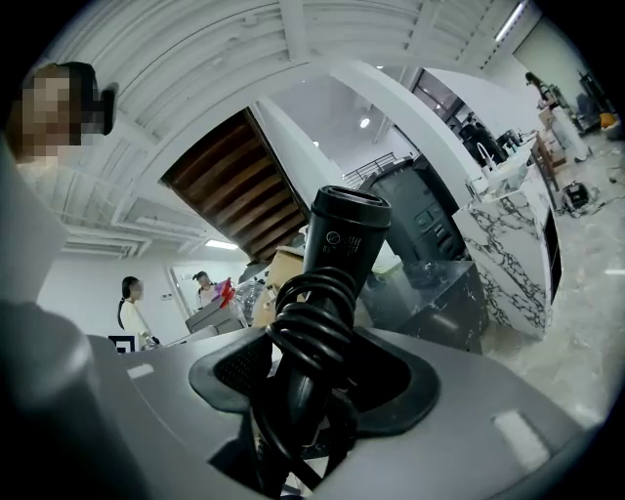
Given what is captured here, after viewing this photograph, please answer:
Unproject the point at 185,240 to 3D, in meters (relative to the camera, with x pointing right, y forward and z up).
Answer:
(-2.366, 2.233, 0.216)

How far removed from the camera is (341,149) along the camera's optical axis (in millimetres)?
5045

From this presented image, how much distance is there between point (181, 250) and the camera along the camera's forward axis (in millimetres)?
2314

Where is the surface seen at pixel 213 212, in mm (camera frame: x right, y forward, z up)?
(-1402, 1820, 565)

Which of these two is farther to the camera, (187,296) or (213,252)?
(213,252)

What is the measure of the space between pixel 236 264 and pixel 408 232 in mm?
4105

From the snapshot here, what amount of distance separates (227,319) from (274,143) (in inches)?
82.09

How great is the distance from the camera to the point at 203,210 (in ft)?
5.543

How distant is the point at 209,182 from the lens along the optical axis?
4.910 ft

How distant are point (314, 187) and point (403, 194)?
81.7cm

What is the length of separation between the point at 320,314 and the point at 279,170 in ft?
6.953

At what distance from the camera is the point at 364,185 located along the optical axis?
1012mm

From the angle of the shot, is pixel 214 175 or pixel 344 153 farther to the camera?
pixel 344 153

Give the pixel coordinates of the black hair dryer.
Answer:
(342,245)

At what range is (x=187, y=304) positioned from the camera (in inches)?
78.84

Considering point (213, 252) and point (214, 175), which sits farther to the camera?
point (213, 252)

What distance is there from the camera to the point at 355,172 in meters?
5.063

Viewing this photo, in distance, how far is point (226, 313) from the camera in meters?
0.841
